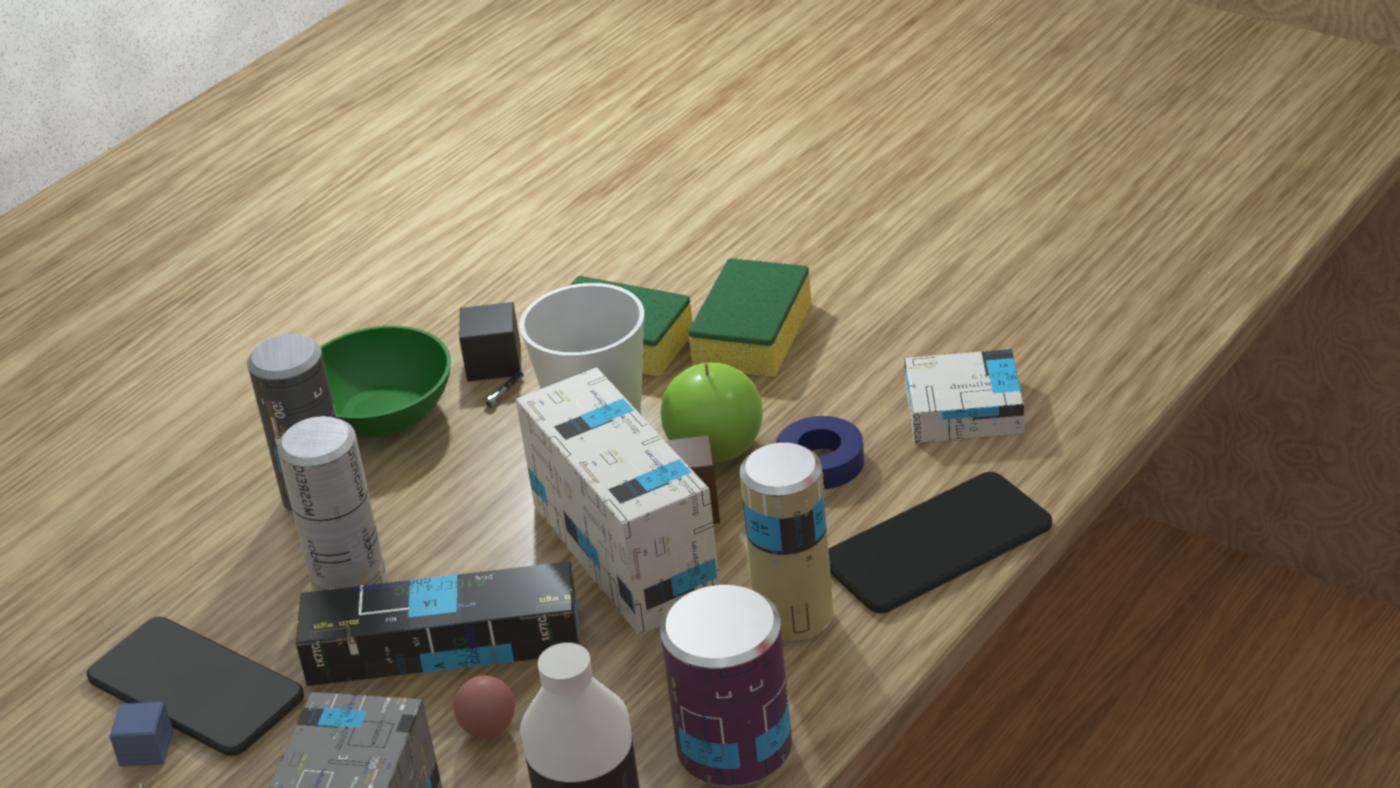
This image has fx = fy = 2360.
Question: Can you tell how far the can at <727, 685> is from the camera?
A: 1.42 m B: 0.79 m
Answer: A: 1.42 m

Question: Can you tell how far the block at <141, 734> is from the camera?
A: 0.83 m B: 5.15 m C: 2.80 m D: 1.52 m
Answer: D: 1.52 m

Question: Can you tell how far point <1282, 142> is from the camera?
A: 3.93 m B: 14.74 m C: 2.03 m D: 7.61 m
Answer: C: 2.03 m

Question: Can you tell how far point <795, 183> is from the camera?
A: 2.05 m B: 0.98 m C: 4.29 m
Answer: A: 2.05 m

Question: Can you tell how far point <608, 475> is from the camera?
A: 2.60 m B: 1.58 m C: 7.04 m D: 4.28 m
Answer: B: 1.58 m

